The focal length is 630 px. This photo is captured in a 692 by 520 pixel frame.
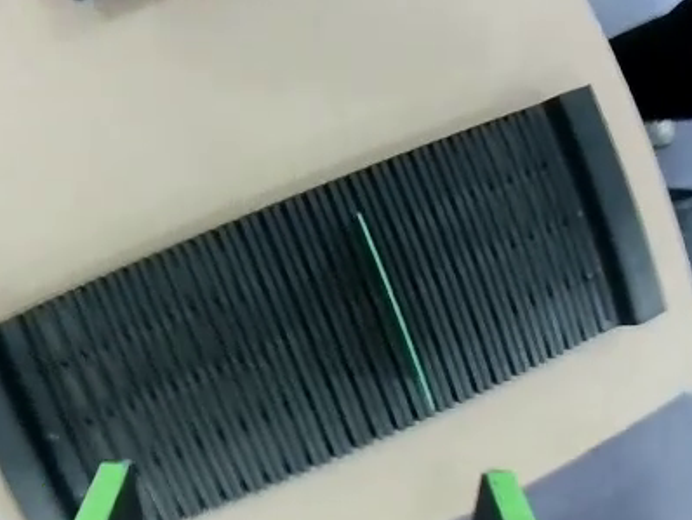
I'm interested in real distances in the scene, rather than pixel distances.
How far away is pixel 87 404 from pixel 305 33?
302mm

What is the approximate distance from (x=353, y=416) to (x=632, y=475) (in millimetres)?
1382

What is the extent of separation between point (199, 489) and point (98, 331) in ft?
0.418

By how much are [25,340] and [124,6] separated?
249 millimetres

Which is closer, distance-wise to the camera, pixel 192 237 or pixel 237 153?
pixel 192 237

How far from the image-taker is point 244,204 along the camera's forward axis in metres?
0.424

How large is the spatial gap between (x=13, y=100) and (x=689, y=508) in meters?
1.869

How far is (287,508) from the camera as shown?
423mm

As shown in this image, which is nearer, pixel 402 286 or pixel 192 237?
pixel 192 237

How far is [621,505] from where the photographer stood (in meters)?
1.468

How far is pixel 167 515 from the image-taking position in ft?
1.269

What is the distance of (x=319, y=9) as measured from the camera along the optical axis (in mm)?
437

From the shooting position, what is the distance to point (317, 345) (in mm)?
410

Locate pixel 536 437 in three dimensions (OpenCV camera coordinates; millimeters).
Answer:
(152, 137, 462)

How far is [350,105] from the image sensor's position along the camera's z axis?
0.440 metres

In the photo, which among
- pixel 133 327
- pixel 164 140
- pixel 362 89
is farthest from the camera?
pixel 362 89

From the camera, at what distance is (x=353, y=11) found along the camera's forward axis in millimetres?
442

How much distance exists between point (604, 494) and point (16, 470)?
4.932 feet

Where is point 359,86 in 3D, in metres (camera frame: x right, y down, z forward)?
(0.011, -0.126, 0.441)

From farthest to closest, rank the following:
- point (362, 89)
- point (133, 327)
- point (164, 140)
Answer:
1. point (362, 89)
2. point (164, 140)
3. point (133, 327)

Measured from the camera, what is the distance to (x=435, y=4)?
45.4 centimetres

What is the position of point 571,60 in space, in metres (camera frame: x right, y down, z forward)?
(0.187, -0.166, 0.475)

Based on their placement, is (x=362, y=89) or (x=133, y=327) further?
(x=362, y=89)
